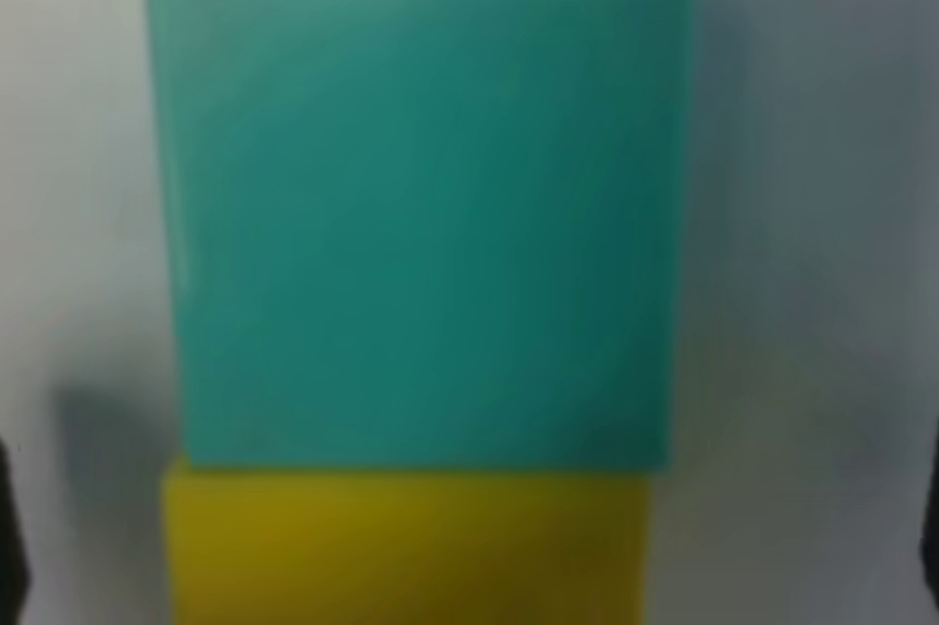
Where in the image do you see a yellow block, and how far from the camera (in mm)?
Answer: <408, 544>, 97 millimetres
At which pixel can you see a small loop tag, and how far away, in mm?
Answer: I don't see a small loop tag.
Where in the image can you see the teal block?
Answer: <421, 200>
